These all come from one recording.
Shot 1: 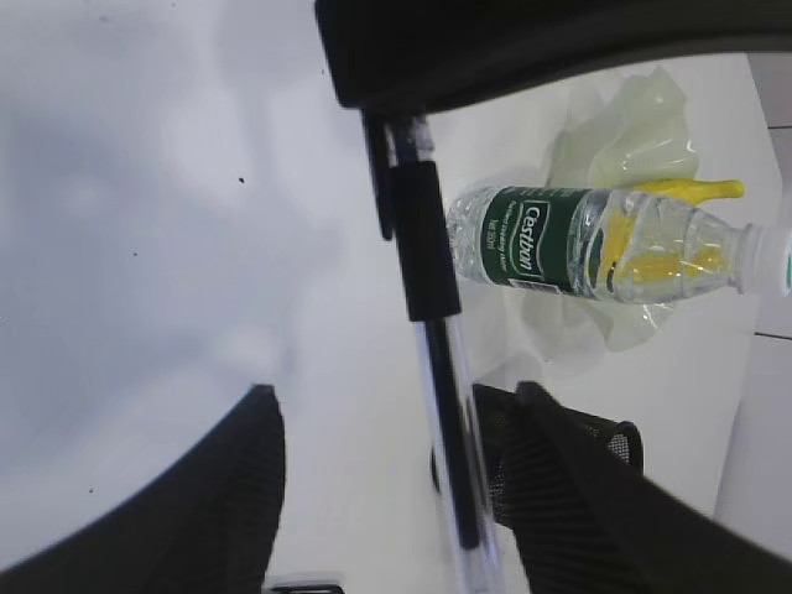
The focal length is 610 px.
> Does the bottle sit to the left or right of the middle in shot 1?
right
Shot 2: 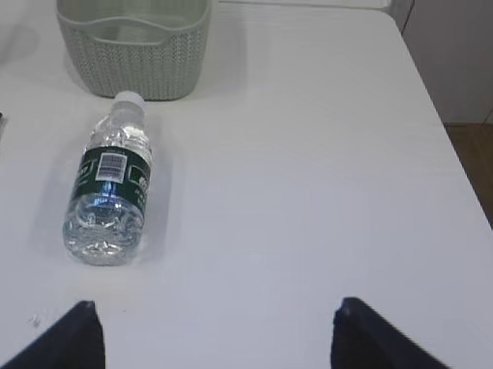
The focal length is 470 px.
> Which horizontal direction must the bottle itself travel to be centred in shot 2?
right
